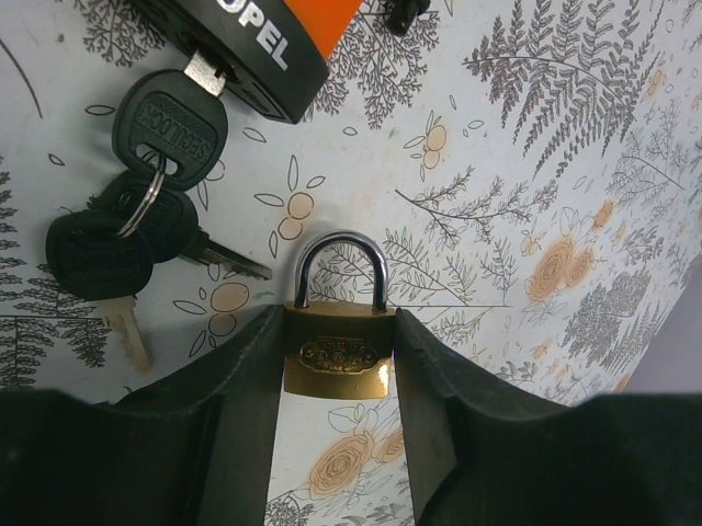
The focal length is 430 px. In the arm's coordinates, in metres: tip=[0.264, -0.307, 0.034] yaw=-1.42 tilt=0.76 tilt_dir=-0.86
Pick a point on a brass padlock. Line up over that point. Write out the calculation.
Brass padlock: pixel (337, 342)
Where the gripper would land: (338, 318)
Offset right in the picture ≈ -0.006 m
Offset up in the picture ≈ -0.002 m
Picture right, in the arm's axes = (cos(yaw), sin(yaw)) = (cos(-1.42), sin(-1.42)) = (0.150, -0.989)
Picture up, in the arm's axes = (-sin(yaw), cos(yaw)) = (0.989, 0.150)
Move = offset right × picture right + offset up × picture up = -0.006 × (0.150, -0.989) + (-0.002) × (0.989, 0.150) = (-0.003, 0.006) m
New position = tip + move = (0.264, -0.307) + (-0.003, 0.006) = (0.261, -0.301) m
Length of the move = √((-0.003)² + 0.006²) = 0.007 m
Lined up before moving (within 0.02 m)? 0.007 < 0.02, so yes
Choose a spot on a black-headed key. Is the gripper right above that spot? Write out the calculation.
Black-headed key: pixel (171, 114)
Where the gripper would land: (338, 318)
Offset right in the picture ≈ -0.044 m
Offset up in the picture ≈ 0.074 m
Picture right, in the arm's axes = (cos(yaw), sin(yaw)) = (cos(-1.42), sin(-1.42)) = (0.150, -0.989)
Picture up, in the arm's axes = (-sin(yaw), cos(yaw)) = (0.989, 0.150)
Move = offset right × picture right + offset up × picture up = -0.044 × (0.150, -0.989) + 0.074 × (0.989, 0.150) = (0.067, 0.055) m
New position = tip + move = (0.264, -0.307) + (0.067, 0.055) = (0.331, -0.252) m
Length of the move = √(0.067² + 0.055²) = 0.087 m
Lined up (within 0.02 m)? 0.087 ≥ 0.02, so no
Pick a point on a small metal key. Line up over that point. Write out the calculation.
Small metal key: pixel (103, 267)
Where the gripper would land: (338, 318)
Offset right in the picture ≈ -0.064 m
Offset up in the picture ≈ 0.039 m
Picture right, in the arm's axes = (cos(yaw), sin(yaw)) = (cos(-1.42), sin(-1.42)) = (0.150, -0.989)
Picture up, in the arm's axes = (-sin(yaw), cos(yaw)) = (0.989, 0.150)
Move = offset right × picture right + offset up × picture up = -0.064 × (0.150, -0.989) + 0.039 × (0.989, 0.150) = (0.029, 0.069) m
New position = tip + move = (0.264, -0.307) + (0.029, 0.069) = (0.293, -0.238) m
Length of the move = √(0.029² + 0.069²) = 0.075 m
Lined up before moving (within 0.02 m)? 0.075 ≥ 0.02, so no
